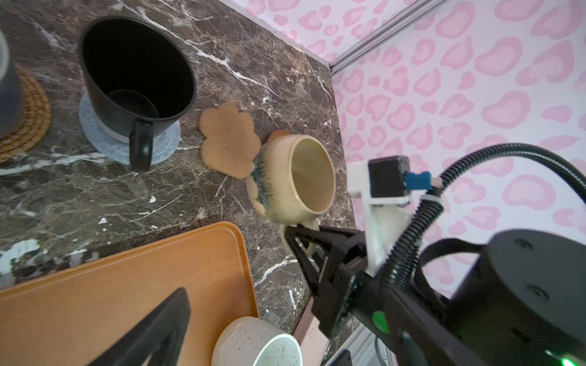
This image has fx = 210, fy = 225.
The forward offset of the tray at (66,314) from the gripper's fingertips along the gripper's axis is 6 centimetres.
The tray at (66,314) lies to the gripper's left.
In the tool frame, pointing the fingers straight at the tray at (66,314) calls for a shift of 21 centimetres to the left and 11 centimetres down.
